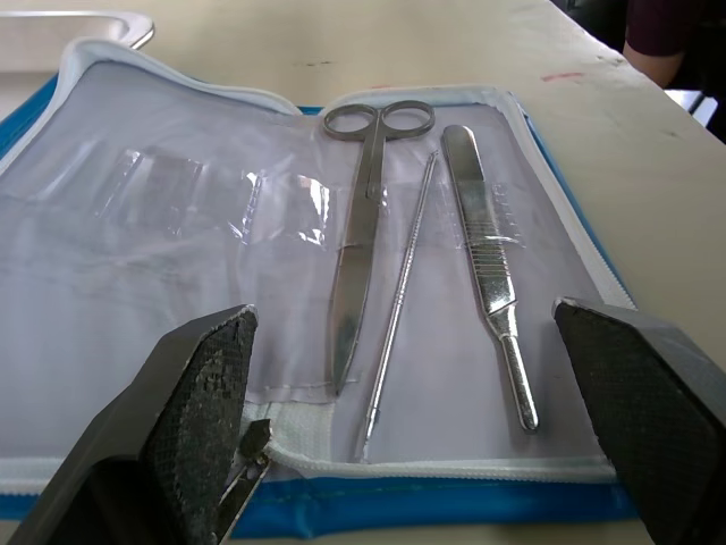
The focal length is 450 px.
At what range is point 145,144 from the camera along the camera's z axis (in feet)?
0.505

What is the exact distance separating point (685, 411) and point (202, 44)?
11.51 inches

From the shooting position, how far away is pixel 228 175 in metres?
0.146

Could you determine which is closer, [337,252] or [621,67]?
[337,252]

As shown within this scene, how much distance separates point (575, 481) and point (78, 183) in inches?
6.04

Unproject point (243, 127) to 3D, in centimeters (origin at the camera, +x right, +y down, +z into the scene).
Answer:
(-4.5, -5.4, 16.8)

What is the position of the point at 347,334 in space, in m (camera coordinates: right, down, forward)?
(-0.004, 0.014, 0.104)

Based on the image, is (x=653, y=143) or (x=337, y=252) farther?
(x=653, y=143)

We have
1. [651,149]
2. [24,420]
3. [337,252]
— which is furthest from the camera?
[651,149]

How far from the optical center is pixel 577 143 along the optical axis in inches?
6.36

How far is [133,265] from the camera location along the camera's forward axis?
0.117m

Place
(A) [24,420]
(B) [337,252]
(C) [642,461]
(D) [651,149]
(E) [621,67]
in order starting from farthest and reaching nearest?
(E) [621,67] → (D) [651,149] → (B) [337,252] → (A) [24,420] → (C) [642,461]

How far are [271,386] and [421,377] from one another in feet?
0.106

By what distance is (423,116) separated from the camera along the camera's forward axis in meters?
0.174

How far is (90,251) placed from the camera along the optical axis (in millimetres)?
119

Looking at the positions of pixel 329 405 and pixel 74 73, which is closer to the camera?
pixel 329 405

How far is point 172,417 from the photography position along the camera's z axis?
61 mm

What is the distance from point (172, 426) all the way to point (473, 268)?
81 mm

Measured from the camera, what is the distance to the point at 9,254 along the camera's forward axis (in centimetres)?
11.6

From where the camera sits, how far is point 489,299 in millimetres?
109

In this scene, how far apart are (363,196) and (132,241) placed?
0.068m

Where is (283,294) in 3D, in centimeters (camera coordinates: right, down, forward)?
(-2.0, 0.6, 11.3)

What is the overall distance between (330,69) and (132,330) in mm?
168
